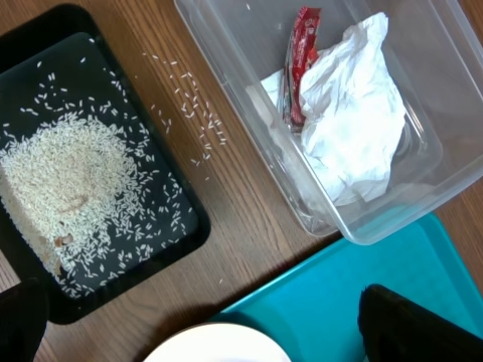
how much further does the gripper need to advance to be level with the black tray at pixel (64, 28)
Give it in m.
Approx. 0.297 metres.
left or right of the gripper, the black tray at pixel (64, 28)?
Left.
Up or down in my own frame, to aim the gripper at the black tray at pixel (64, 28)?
Up.
